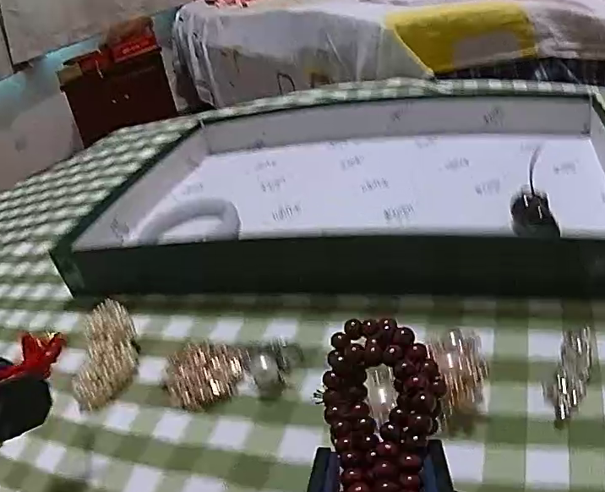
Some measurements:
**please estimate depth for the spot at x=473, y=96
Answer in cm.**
The distance from the camera to the spot at x=473, y=96 is 36.3 cm.

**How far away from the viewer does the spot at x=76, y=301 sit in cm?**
Measured from the camera, the spot at x=76, y=301 is 30.2 cm away.

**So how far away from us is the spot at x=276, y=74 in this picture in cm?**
The spot at x=276, y=74 sits 101.5 cm from the camera.

